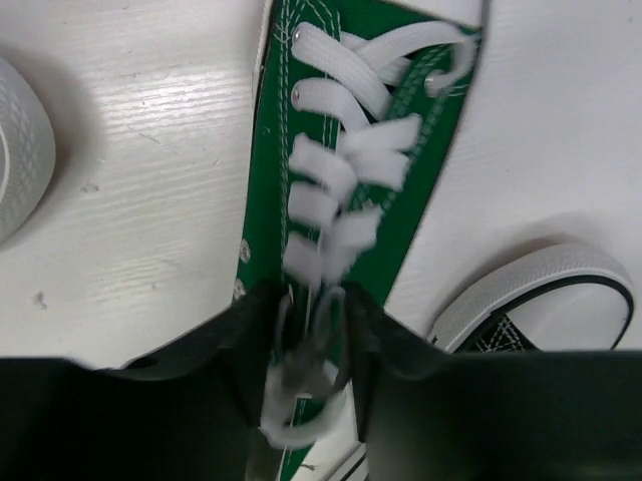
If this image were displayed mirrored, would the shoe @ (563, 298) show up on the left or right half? Left.
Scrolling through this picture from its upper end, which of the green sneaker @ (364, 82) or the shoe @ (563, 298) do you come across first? The green sneaker.
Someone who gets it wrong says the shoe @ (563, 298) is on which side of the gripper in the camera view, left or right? Left.
